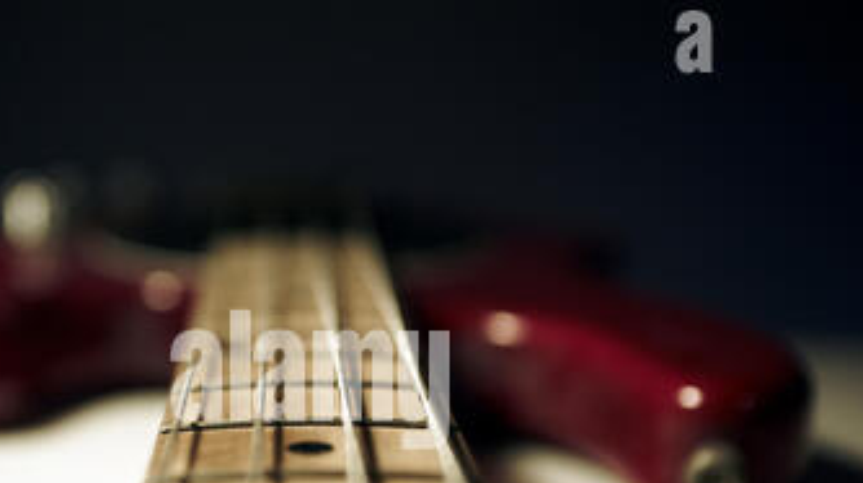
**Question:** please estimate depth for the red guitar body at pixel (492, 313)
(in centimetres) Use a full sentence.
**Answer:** Along the camera's viewing axis, the red guitar body at pixel (492, 313) is 52.9 cm out.

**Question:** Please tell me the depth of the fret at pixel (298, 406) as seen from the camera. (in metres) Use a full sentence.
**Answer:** The fret at pixel (298, 406) has a depth from the camera of 0.357 m.

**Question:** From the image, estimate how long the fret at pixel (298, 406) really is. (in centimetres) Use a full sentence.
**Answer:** The actual length of the fret at pixel (298, 406) is close to 6.2 cm.

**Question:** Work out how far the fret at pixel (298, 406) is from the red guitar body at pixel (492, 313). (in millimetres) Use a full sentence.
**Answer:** The Euclidean distance from the fret at pixel (298, 406) to the red guitar body at pixel (492, 313) measures 188 mm.

